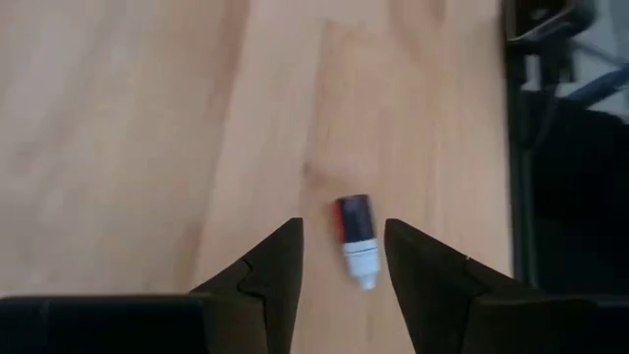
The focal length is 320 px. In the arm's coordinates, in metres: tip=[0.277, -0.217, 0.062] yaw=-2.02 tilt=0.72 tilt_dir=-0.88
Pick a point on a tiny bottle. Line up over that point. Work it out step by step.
Tiny bottle: at (356, 237)
Spot straight below the gripper: (294, 249)
Gap right in the picture ~ 0.029 m
Gap up in the picture ~ 0.005 m
Picture right, in the arm's axes = (cos(yaw), sin(yaw)) = (cos(-2.02), sin(-2.02)) = (-0.434, -0.901)
Picture up, in the arm's axes = (-sin(yaw), cos(yaw)) = (0.901, -0.434)
Move = gap right * picture right + gap up * picture up = 0.029 * (-0.434, -0.901) + 0.005 * (0.901, -0.434) = (-0.008, -0.028) m
New position = tip + move = (0.277, -0.217) + (-0.008, -0.028) = (0.269, -0.245) m
Distance to move = sqrt((-0.008)**2 + (-0.028)**2) = 0.029 m
Lined up to begin with (within 0.02 m)? 0.029 >= 0.02, so no
